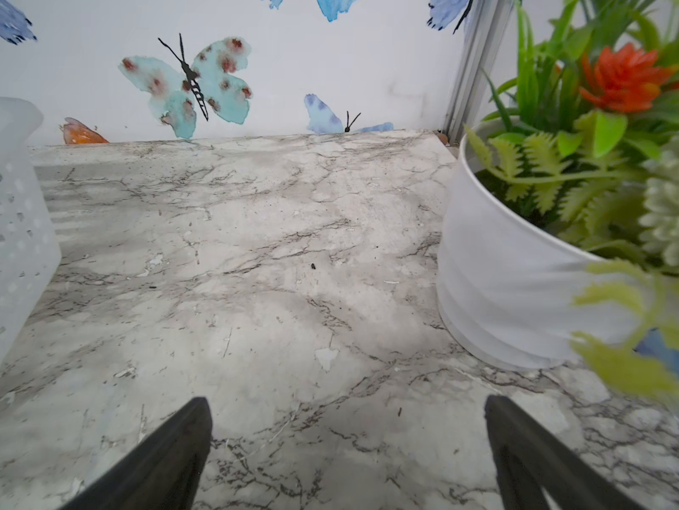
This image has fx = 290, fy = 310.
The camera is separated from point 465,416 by 17 centimetres.
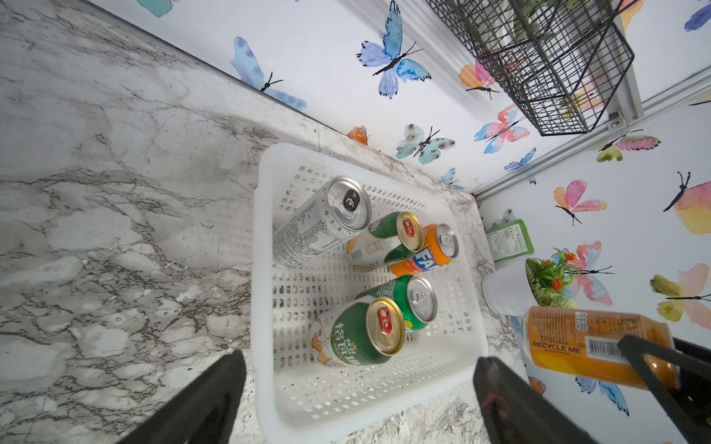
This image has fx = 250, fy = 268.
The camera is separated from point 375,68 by 42 centimetres.
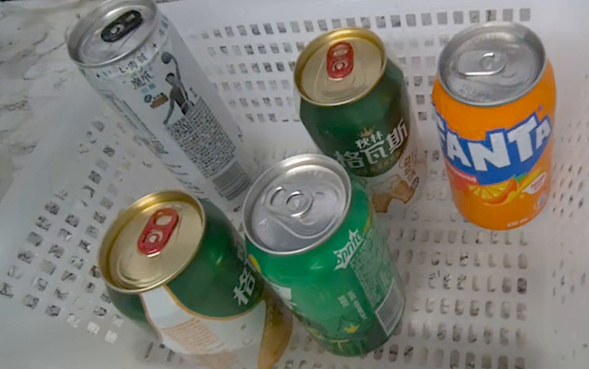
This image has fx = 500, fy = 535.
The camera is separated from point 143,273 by 25 centimetres.
